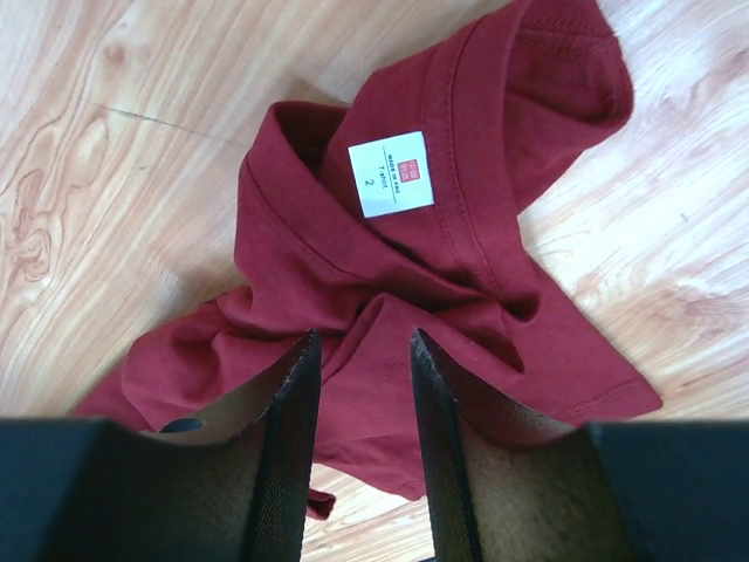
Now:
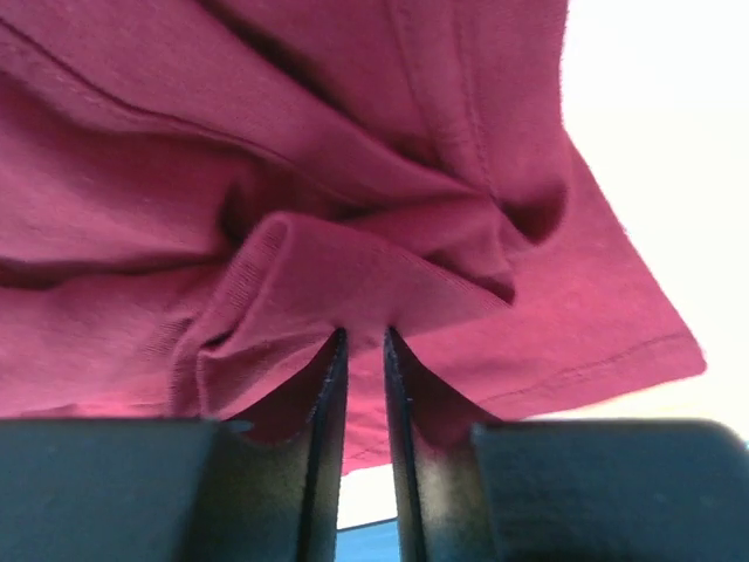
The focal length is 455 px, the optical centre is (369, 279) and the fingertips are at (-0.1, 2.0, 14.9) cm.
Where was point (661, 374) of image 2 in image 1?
[633, 409]
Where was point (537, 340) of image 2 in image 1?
[545, 386]
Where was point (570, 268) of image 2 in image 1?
[554, 338]
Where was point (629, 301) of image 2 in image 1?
[597, 358]
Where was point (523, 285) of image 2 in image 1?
[527, 349]
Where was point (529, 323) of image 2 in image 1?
[538, 374]
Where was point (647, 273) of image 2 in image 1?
[604, 340]
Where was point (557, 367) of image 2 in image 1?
[561, 405]
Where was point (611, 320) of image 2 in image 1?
[589, 371]
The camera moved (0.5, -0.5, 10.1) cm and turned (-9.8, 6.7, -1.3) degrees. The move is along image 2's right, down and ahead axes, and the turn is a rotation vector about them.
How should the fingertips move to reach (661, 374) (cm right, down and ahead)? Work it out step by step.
Match in image 1: (633, 409)
Lens distortion: small
Corrected for the turn = (633, 409) rotated by (9.8, -6.7, 1.3) degrees = (557, 328)
Shift in x = 557 − 661 = -104 px
Pixels from centre = 557 − 369 = 188 px
Depth = (focal length × move right − pixels from centre × move ahead) / shift = (455 × 0.5 − 188 × 10.1) / (-104) = (227.5 − 1898.8) / (-104) = -1671.3 / (-104) = 16.1 cm
Right of the camera ≈ 10.5 cm
Down from the camera ≈ 3.4 cm
From the fingertips = (right, down, depth) − fingertips = (10.5, 3.4, 16.1) − (-0.1, 2.0, 14.9) = (10.6, 1.4, 1.2) cm
Would closing now pinch that exact spot? no
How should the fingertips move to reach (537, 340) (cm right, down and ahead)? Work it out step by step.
Match in image 1: (545, 386)
Lens distortion: small
Corrected for the turn = (545, 386) rotated by (9.8, -6.7, 1.3) degrees = (481, 307)
Shift in x = 481 − 537 = -56 px
Pixels from centre = 481 − 369 = 112 px
Depth = (focal length × move right − pixels from centre × move ahead) / shift = (455 × 0.5 − 112 × 10.1) / (-56) = (227.5 − 1131.2) / (-56) = -903.7 / (-56) = 16.1 cm
Right of the camera = (x − centre x) × depth / focal length = (537 − 369) × 16.1 / 455 = 5.9 cm
Down from the camera = (y − centre y) × depth / focal length = (340 − 279) × 16.1 / 455 = 2.2 cm
From the fingertips = (right, down, depth) − fingertips = (5.9, 2.2, 16.1) − (-0.1, 2.0, 14.9) = (6.0, 0.2, 1.2) cm
Would closing now pinch that exact spot? no
